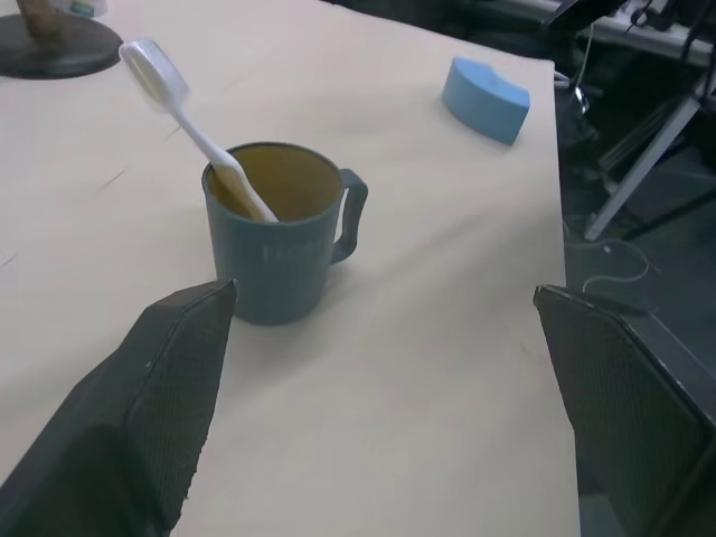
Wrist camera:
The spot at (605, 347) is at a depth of 7.5 cm.
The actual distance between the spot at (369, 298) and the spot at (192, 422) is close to 23.7 cm.
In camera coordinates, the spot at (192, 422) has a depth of 7.5 cm.
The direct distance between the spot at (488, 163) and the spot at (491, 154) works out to 1.9 cm.
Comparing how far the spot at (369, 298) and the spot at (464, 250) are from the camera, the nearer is the spot at (369, 298).
